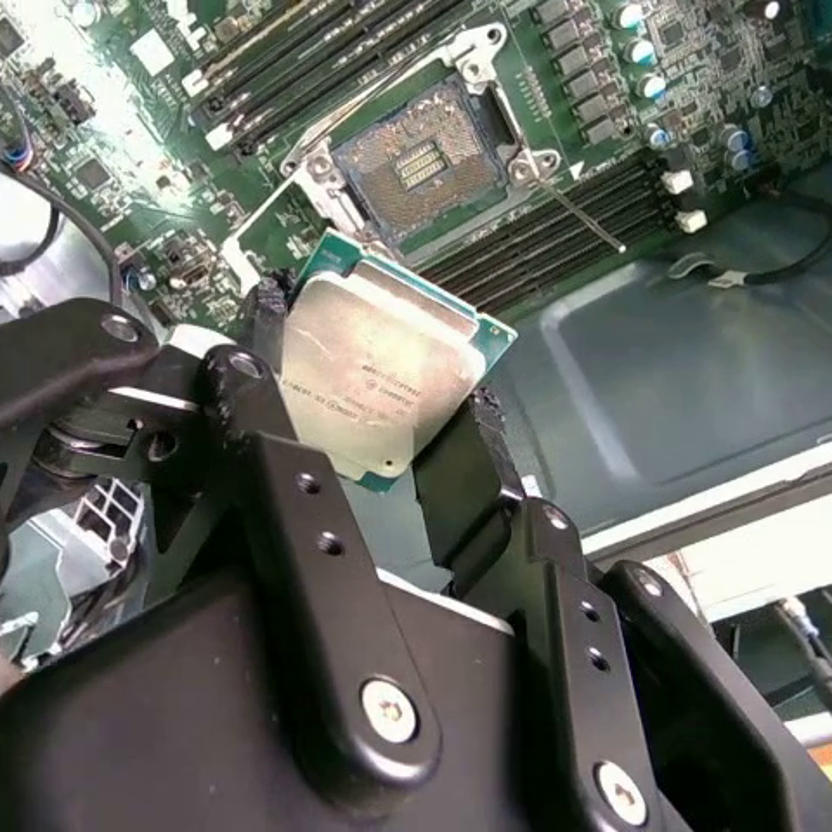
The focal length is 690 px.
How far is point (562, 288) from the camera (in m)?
0.32
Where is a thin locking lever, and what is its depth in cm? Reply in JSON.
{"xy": [576, 214], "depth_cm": 30.0}
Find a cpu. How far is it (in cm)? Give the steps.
Location: (375, 366)
Endpoints: (293, 287), (448, 420)
Apparent size = √((448 - 293)² + (420 - 287)²) = 204 px
Actual size ≈ 4.5 cm
Distance = focal length × actual size / apparent size = 690 × 4.5 / 204 = 15.2 cm
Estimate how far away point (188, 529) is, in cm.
10.1
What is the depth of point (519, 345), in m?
0.32
